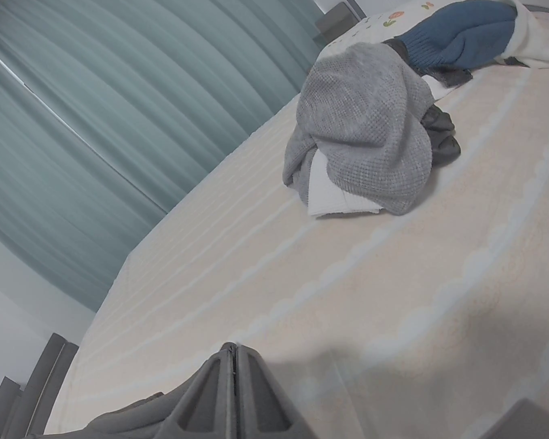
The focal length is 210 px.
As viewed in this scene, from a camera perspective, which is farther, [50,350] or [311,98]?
[50,350]

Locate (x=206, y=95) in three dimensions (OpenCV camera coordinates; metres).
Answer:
(-0.371, -0.753, 1.122)

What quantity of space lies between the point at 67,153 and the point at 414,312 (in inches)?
70.34

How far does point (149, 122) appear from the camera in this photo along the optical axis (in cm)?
109.1

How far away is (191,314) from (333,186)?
248 mm

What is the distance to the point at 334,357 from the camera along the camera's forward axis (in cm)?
12.8

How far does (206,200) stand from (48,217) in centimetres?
159.2

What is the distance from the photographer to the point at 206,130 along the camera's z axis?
1205 millimetres

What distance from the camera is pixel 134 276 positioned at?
0.67 metres

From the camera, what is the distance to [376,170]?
161 millimetres

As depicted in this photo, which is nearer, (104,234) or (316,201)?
(316,201)

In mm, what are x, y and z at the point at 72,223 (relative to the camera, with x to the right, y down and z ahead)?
(-1575, -9, 1176)

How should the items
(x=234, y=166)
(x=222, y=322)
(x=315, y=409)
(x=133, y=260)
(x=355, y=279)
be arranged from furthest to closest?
(x=133, y=260) → (x=234, y=166) → (x=222, y=322) → (x=355, y=279) → (x=315, y=409)

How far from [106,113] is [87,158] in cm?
34.1

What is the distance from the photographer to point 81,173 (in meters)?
1.07

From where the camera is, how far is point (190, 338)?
0.23 metres

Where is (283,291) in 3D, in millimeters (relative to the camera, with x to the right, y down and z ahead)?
(10, 71, 201)

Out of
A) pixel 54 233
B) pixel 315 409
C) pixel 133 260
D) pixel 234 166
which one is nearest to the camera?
pixel 315 409

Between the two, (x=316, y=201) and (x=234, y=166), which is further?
(x=234, y=166)

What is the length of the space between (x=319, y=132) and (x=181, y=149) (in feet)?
4.01

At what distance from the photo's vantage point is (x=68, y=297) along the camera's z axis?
1443 mm

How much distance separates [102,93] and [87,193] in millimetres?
717

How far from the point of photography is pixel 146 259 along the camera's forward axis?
69.0 cm
